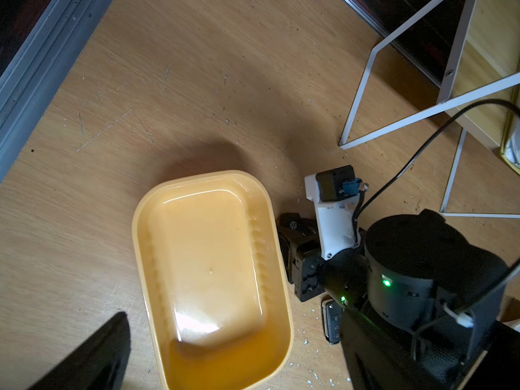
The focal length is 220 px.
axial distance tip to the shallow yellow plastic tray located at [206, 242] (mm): 197
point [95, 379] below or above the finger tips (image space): below
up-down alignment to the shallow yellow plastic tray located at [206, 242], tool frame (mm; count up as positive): -112
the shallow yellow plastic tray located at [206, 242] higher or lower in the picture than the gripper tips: higher
